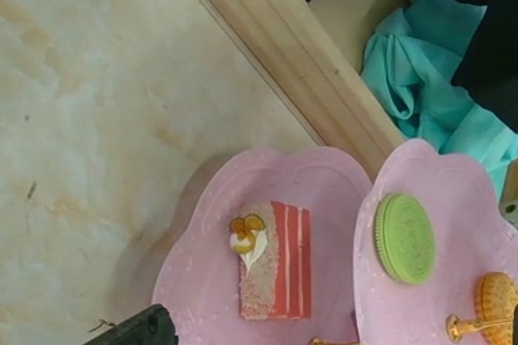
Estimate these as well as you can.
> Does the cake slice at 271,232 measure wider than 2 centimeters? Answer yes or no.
Yes.
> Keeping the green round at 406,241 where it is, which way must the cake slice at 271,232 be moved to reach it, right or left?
right
